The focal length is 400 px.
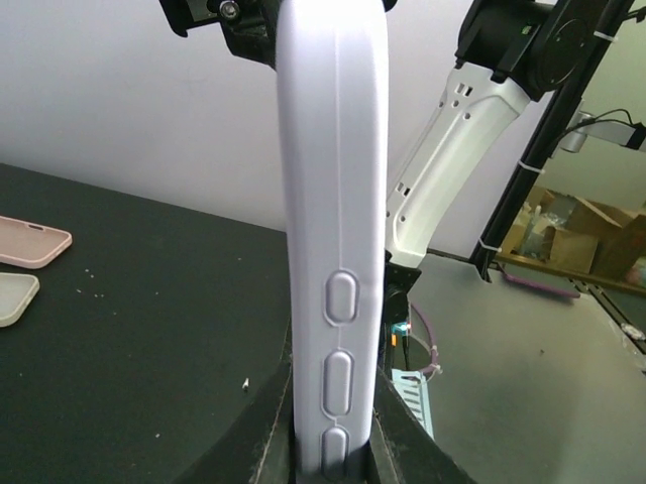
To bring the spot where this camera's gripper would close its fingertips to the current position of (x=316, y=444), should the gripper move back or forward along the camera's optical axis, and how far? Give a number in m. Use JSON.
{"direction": "back", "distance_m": 0.033}

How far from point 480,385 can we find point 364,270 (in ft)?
1.68

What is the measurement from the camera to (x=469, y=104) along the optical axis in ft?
1.16

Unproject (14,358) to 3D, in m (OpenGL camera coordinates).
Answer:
(-0.293, -0.108, -0.371)

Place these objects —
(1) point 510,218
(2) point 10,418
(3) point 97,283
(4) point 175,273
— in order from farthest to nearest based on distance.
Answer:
(1) point 510,218 > (4) point 175,273 > (3) point 97,283 > (2) point 10,418

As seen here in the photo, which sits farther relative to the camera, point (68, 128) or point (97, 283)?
point (68, 128)

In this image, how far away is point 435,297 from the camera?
0.64 m

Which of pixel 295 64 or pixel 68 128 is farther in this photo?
pixel 68 128

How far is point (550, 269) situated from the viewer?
2.81m

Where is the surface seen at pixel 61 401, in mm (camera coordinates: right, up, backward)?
(-233, -139, -346)

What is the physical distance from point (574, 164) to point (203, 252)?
9.560ft

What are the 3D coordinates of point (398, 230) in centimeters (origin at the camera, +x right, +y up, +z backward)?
(7.3, 1.4, -39.2)

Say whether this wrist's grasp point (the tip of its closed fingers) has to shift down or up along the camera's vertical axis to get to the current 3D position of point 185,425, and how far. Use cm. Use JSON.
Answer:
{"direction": "down", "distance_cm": 13.1}

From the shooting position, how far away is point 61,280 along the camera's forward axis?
0.47 m

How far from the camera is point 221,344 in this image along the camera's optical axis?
0.45 m

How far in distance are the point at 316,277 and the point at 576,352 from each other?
27.37 inches

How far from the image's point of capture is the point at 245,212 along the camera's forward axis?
29.89 inches

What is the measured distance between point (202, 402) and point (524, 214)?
2.88 meters

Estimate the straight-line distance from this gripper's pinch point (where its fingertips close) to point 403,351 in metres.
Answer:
0.44

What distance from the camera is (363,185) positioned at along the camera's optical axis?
48mm

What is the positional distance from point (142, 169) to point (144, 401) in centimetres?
48.8

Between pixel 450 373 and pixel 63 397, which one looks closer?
pixel 63 397

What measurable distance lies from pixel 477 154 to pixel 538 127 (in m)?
0.36

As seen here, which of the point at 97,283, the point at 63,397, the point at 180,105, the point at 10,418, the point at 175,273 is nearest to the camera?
the point at 10,418

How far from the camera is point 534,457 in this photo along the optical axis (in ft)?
1.38

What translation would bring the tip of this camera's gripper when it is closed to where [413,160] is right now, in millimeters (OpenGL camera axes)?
(86, 115, -291)

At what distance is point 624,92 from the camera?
80.91 inches
